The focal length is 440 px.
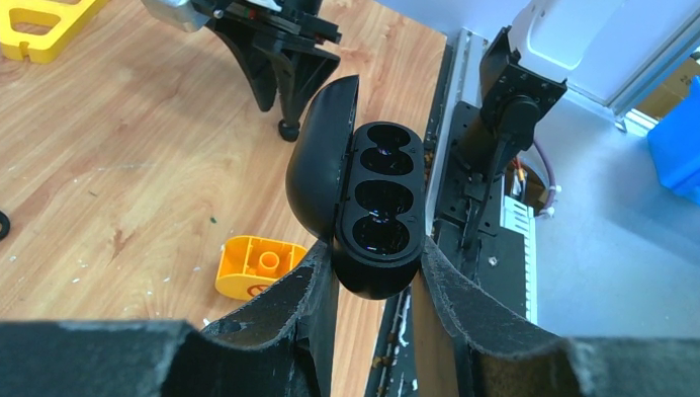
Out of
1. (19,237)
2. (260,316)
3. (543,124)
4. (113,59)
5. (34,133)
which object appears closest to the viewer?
(260,316)

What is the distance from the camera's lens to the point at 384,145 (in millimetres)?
135

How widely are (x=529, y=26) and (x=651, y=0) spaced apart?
373mm

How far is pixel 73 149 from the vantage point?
35.5 cm

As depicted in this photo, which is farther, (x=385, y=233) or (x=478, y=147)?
(x=478, y=147)

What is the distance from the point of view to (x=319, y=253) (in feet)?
0.397

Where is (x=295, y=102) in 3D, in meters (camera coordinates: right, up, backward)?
(-0.047, 0.085, -0.392)

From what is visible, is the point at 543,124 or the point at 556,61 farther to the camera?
the point at 543,124

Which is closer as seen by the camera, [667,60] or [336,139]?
[336,139]

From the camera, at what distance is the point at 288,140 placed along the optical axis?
0.431 m

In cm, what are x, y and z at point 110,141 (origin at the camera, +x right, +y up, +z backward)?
(-19.5, 4.7, -37.0)

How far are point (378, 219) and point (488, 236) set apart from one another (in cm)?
34.7

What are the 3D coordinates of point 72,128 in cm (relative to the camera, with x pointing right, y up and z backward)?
(-22.4, 5.7, -36.7)

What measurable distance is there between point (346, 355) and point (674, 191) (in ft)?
1.889

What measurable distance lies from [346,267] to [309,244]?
262 millimetres

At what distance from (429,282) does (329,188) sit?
0.034 m

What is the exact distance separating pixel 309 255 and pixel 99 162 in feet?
0.990

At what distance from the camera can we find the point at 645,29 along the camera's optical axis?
0.610 m

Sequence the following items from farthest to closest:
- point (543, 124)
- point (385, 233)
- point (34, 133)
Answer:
1. point (543, 124)
2. point (34, 133)
3. point (385, 233)

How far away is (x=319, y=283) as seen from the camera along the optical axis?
10.1cm

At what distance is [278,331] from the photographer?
7.2 centimetres

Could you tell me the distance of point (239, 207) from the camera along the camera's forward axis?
1.218 ft

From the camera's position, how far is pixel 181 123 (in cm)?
40.4
